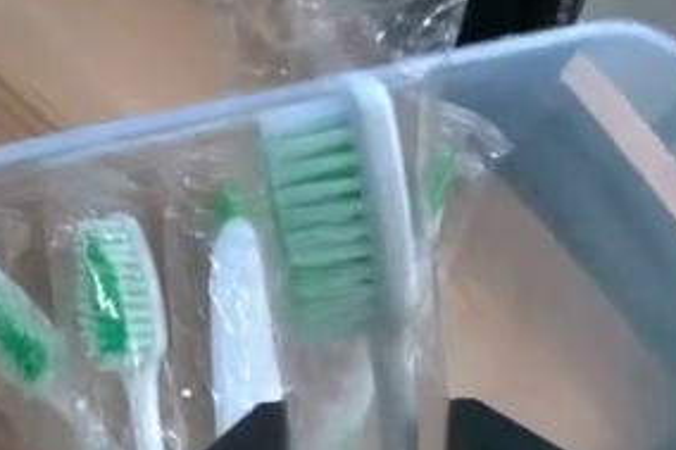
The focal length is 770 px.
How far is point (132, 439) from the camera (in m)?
0.144
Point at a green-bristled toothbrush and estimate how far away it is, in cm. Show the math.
Pixel: (124, 317)
Opposite edges: (93, 359), (165, 345)
Apparent size = √((165 − 93)² + (359 − 345)²) = 73 px
Real size ≈ 1.3 cm
Depth = focal length × real size / apparent size = 770 × 1.3 / 73 = 13.7 cm
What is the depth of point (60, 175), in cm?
13.9
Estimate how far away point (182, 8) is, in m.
0.157
